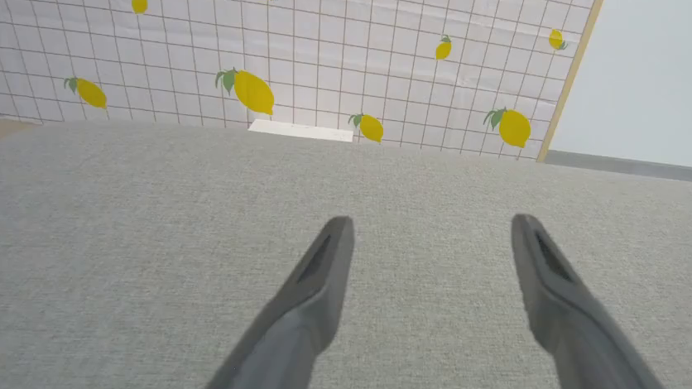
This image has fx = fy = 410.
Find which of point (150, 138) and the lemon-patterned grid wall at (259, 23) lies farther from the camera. I think the lemon-patterned grid wall at (259, 23).
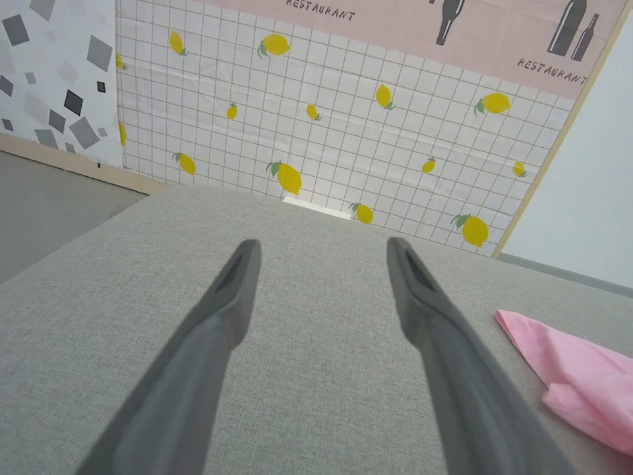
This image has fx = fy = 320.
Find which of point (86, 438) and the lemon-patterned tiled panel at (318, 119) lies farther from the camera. I think the lemon-patterned tiled panel at (318, 119).
